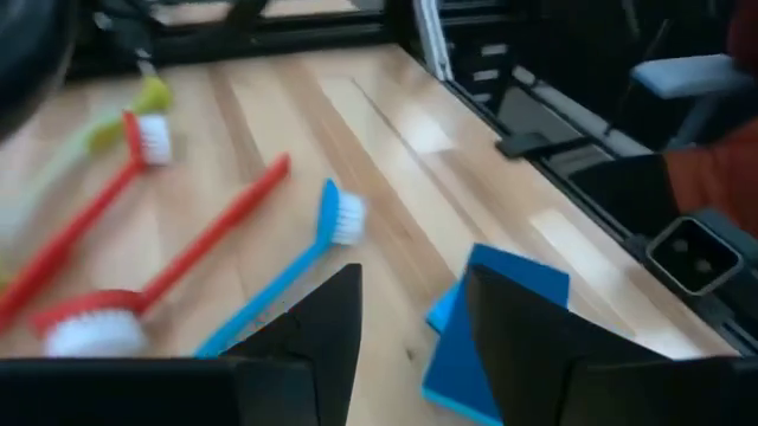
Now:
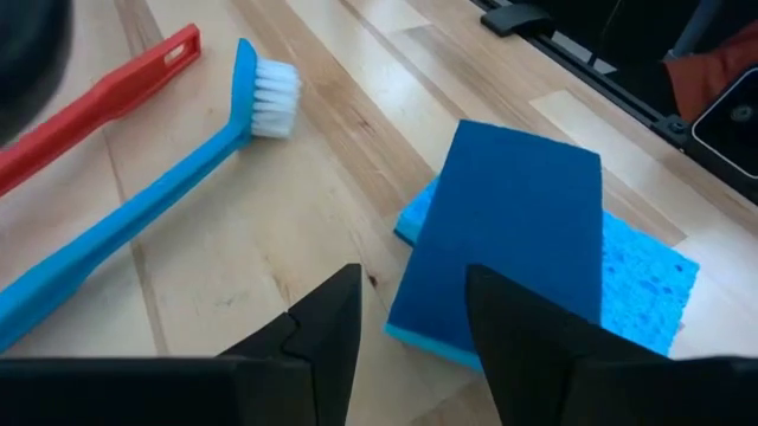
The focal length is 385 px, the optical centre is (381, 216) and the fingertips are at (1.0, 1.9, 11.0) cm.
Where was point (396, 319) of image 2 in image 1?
[430, 387]
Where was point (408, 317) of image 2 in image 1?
[437, 386]
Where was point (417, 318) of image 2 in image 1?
[445, 384]
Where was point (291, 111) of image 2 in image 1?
[359, 231]
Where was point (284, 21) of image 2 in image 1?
[346, 143]
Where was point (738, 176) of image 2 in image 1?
[682, 291]
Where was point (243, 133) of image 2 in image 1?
[326, 244]
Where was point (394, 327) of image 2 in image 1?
[427, 390]
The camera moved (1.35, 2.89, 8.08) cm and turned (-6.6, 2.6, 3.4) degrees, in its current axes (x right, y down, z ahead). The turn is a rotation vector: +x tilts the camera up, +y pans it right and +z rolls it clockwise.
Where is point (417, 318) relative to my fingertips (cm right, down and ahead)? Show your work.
In image 1: (445, 384)
Lens distortion: small, but there's too little parallax to triangulate reliably
Depth by eye: about 11.2 cm
Right of the camera = (x - centre x) * depth / focal length = (417 - 381) * 11.2 / 385 = 1.0 cm
Down from the camera = (y - centre y) * depth / focal length = (318 - 216) * 11.2 / 385 = 3.0 cm
From the fingertips = (right, down, depth) - fingertips = (1.0, 3.0, 11.2) - (1.0, 1.9, 11.0) = (0.0, 1.1, 0.2) cm
Between the fingers? maybe
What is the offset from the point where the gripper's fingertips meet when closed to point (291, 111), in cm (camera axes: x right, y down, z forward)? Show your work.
In image 1: (359, 231)
Lens distortion: small
With the camera's turn undone = (359, 231) rotated by (6.6, -2.6, -3.4) degrees = (341, 188)
Parallax in y = 188 - 111 = 77 px
Pixels from centre = 188 - 216 = -28 px
Depth = (focal length * move down - pixels from centre * move ahead) / parallax = (385 * 2.89 - (-28) * 8.08) / 77 = (1112.65 - (-226.24)) / 77 = 1338.89 / 77 = 17.4 cm
Right of the camera = (x - centre x) * depth / focal length = (291 - 381) * 17.4 / 385 = -4.1 cm
Down from the camera = (y - centre y) * depth / focal length = (111 - 216) * 17.4 / 385 = -4.7 cm
From the fingertips = (right, down, depth) - fingertips = (-4.1, -4.7, 17.4) - (1.0, 1.9, 11.0) = (-5.1, -6.6, 6.4) cm
Between the fingers? no
